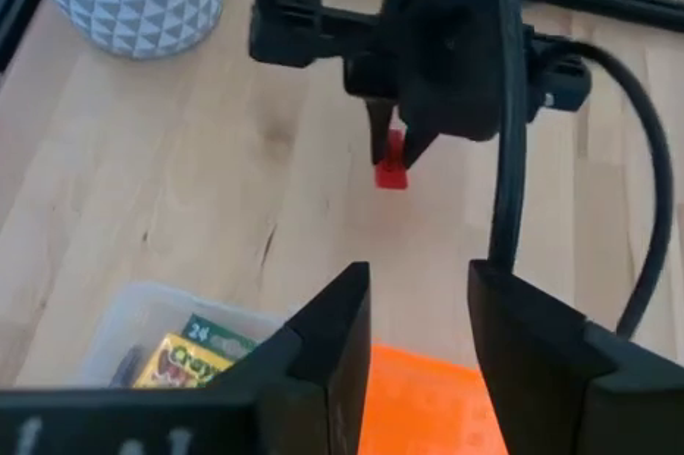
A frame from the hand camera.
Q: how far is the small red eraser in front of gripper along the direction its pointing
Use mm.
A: About 195mm.
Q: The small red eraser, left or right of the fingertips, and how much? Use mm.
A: 6mm to the left.
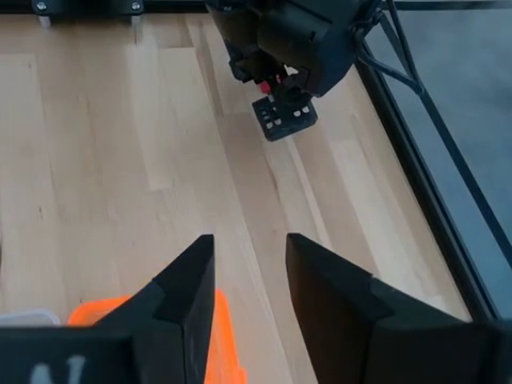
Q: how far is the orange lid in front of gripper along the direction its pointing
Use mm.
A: About 142mm.
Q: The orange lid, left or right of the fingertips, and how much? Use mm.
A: 12mm to the left.
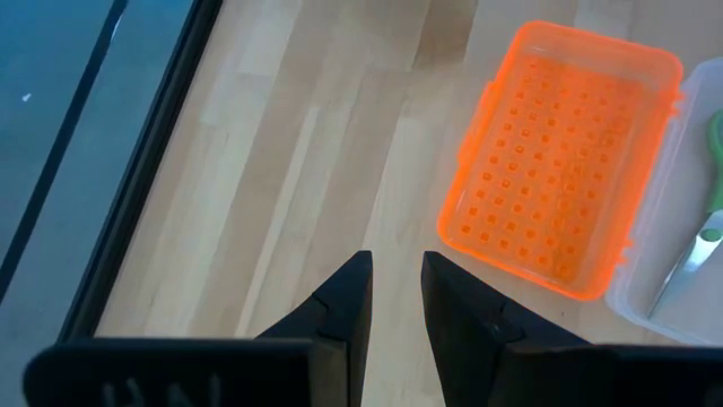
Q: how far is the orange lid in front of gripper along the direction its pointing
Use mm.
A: About 220mm.
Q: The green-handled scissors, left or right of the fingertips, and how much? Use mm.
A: 256mm to the right.
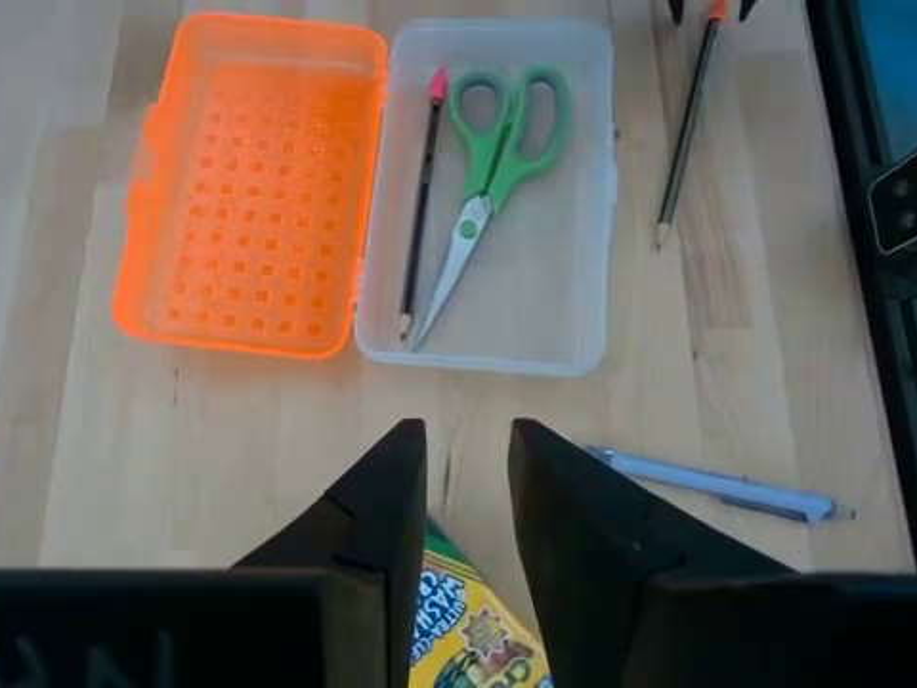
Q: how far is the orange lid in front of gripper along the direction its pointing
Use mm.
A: About 314mm.
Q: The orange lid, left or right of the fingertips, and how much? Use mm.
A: 111mm to the left.
